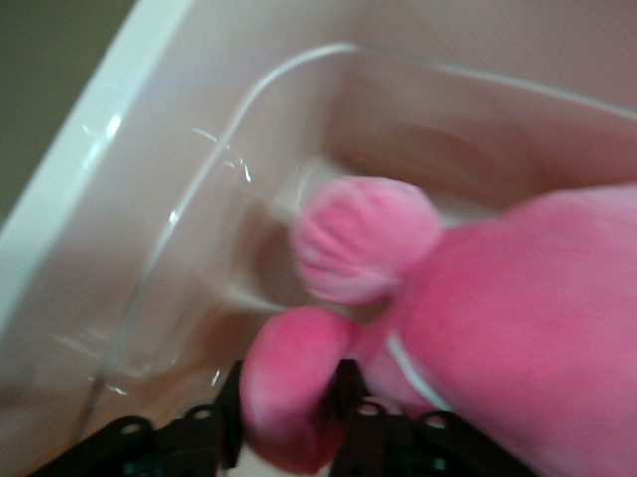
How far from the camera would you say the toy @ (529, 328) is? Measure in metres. Approx. 0.113 m.
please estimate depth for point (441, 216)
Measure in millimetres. Approx. 231 mm.
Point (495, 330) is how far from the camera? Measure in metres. Approx. 0.117 m.
